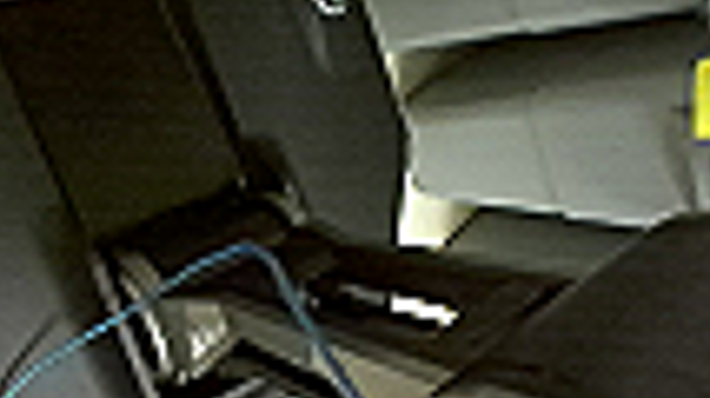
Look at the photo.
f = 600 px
- I'd like the distance from the camera to pixel (282, 82).
[A] 34.6 centimetres
[B] 69.3 centimetres
[C] 17.3 centimetres
- [B]
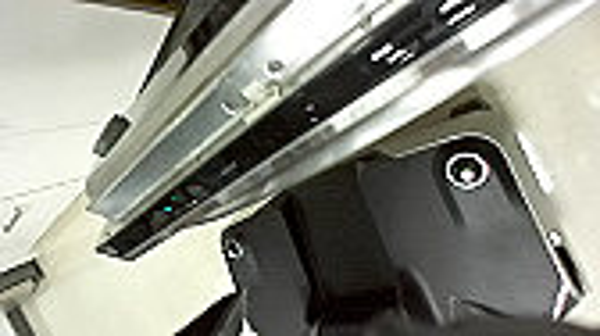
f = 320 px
- I'd like the distance from the camera to pixel (469, 284).
[A] 27.9 centimetres
[B] 51.4 centimetres
[C] 94.4 centimetres
- [B]
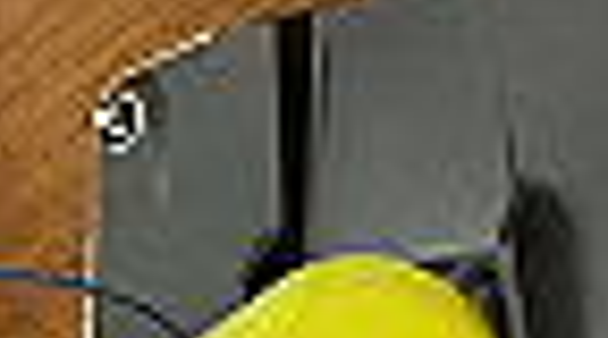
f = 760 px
- I'd like the distance from the camera to pixel (54, 21).
[A] 216.7 centimetres
[B] 116.6 centimetres
[C] 62.7 centimetres
[D] 33.7 centimetres
- [B]
